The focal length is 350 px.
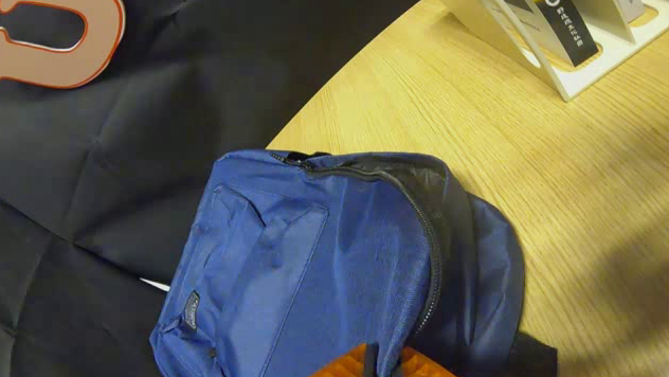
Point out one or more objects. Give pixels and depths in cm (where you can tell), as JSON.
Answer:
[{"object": "bench", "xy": [649, 171], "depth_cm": 14.9}, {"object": "bag", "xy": [321, 276]}]

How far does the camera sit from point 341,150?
466 mm

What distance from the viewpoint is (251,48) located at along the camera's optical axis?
0.553m

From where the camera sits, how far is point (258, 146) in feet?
2.428

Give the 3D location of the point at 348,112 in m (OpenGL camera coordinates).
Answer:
(0.020, 0.132, -0.508)

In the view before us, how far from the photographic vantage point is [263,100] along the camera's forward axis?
0.648 m

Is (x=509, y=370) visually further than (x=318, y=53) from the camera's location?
No

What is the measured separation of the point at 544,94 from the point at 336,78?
0.435 metres

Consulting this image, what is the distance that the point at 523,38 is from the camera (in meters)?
0.175

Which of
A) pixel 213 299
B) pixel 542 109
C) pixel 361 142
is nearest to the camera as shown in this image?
pixel 542 109

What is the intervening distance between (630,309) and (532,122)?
0.613ft

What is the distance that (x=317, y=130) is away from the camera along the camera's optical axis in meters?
0.566

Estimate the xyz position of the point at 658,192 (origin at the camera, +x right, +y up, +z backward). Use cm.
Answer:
(20.0, 0.2, -13.9)

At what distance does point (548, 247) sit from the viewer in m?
0.186

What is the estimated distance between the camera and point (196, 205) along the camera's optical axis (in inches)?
31.26

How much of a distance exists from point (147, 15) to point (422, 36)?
0.458 meters

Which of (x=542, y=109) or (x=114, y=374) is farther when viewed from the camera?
(x=114, y=374)

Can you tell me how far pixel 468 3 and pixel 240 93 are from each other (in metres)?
0.490
